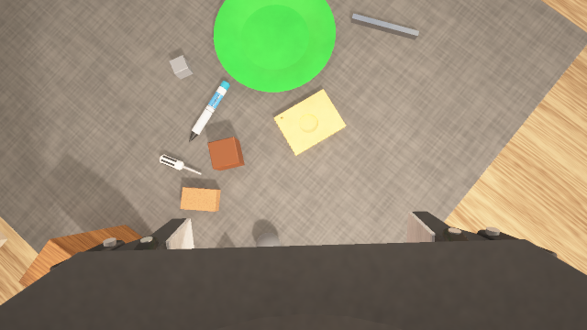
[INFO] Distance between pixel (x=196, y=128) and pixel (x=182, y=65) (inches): 4 inches
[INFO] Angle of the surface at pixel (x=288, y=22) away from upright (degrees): 90 degrees
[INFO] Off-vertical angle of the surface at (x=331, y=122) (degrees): 90 degrees
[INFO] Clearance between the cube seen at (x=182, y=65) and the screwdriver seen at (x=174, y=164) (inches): 5 inches
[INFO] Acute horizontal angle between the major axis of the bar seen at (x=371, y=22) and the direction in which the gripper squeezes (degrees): 19 degrees
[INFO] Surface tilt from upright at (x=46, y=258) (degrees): 90 degrees
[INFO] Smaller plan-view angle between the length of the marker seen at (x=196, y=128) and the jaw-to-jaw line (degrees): 57 degrees
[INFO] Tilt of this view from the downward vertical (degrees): 6 degrees
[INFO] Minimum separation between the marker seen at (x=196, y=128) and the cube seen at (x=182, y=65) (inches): 2 inches
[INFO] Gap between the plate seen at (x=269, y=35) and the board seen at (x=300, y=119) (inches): 1 inch
